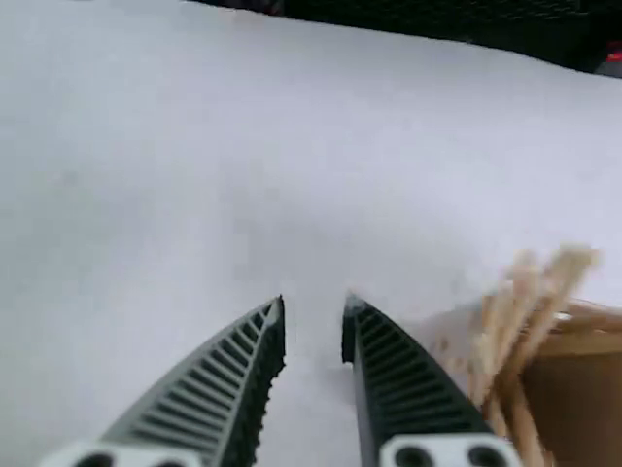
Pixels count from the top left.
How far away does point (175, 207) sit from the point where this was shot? 28.8 cm.
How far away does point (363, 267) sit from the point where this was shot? 28.5 cm.
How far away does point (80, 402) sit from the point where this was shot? 26.6 cm.
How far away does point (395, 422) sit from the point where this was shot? 8.6 cm.
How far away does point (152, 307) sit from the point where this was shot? 28.1 cm.
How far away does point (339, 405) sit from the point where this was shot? 26.5 cm.
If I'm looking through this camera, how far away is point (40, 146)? 29.0 cm.
